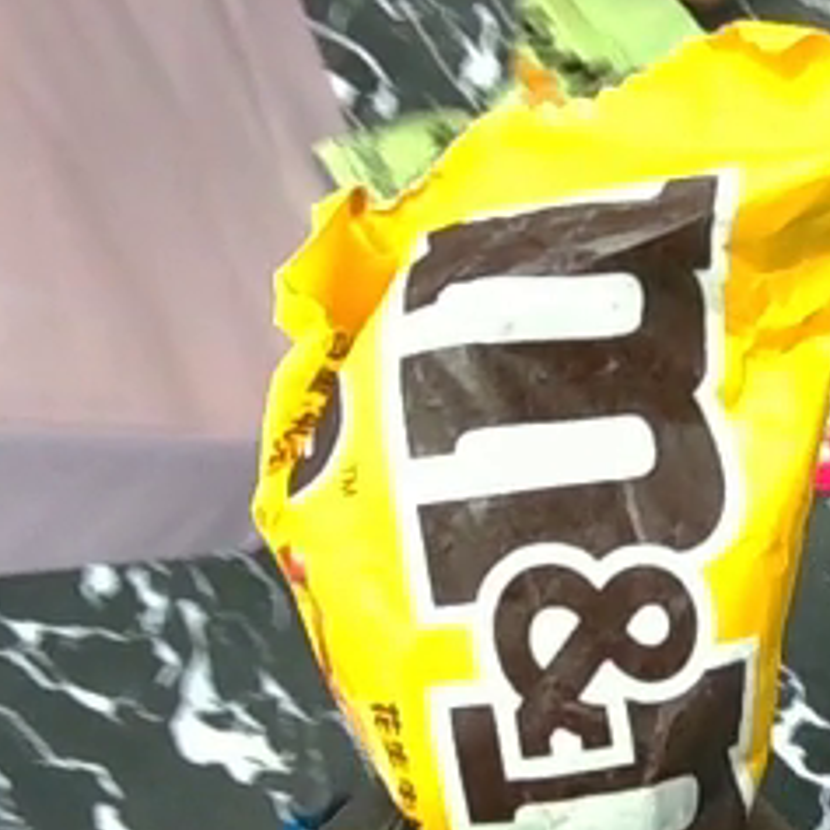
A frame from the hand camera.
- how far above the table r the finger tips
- 21.4 cm
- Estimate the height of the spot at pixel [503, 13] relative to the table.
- 0.0 cm
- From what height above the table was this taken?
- 35.2 cm
